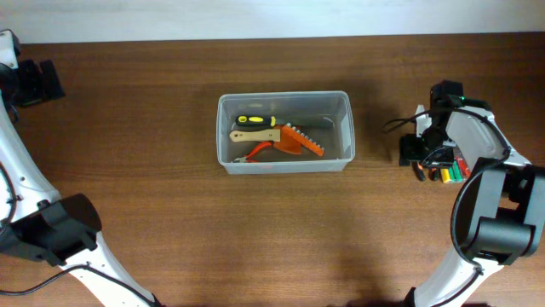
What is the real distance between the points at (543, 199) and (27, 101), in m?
0.771
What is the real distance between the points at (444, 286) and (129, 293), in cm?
49.9
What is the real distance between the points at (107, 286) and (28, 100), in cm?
32.7
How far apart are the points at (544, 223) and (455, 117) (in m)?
0.225
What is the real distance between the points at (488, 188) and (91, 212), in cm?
54.4
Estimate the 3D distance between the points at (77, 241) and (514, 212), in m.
0.603
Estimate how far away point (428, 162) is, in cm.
83.9
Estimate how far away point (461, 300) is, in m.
0.616
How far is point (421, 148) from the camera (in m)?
0.827
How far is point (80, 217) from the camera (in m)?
0.509
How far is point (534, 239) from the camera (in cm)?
49.9
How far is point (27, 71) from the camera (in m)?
0.635
